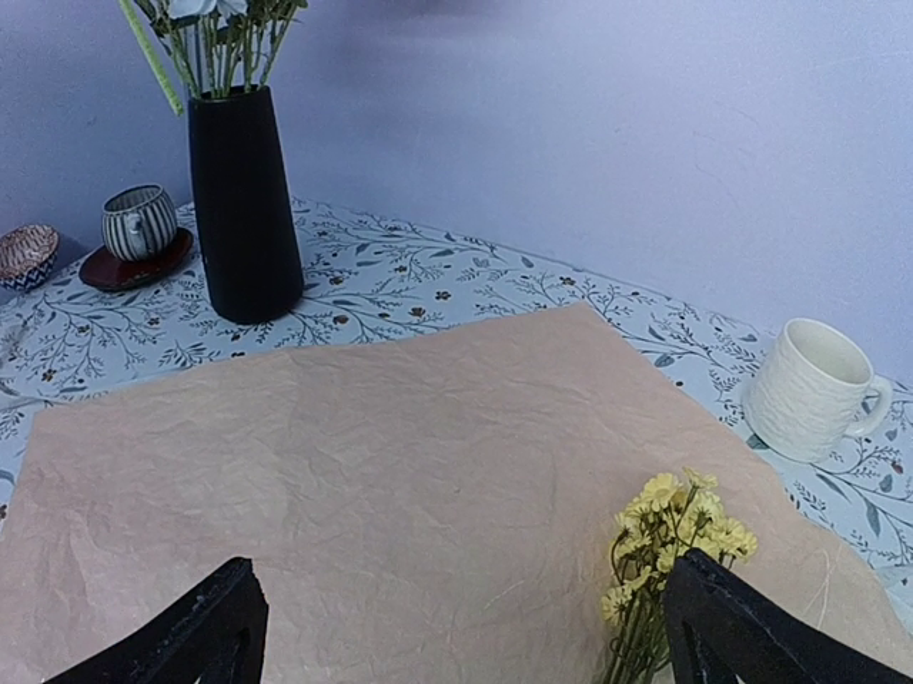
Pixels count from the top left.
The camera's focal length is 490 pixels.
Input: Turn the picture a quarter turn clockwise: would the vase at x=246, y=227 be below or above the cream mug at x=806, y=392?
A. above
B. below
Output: A
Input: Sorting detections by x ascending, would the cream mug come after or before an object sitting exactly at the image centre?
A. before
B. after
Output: B
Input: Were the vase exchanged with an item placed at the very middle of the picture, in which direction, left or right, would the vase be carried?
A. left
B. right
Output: B
